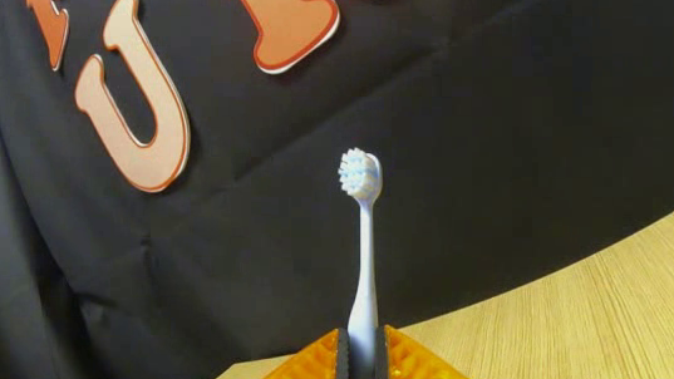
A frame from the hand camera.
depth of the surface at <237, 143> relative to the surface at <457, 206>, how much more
8.3 cm

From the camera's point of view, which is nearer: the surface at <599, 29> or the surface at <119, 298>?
the surface at <599, 29>

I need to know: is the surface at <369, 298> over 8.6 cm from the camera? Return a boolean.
true

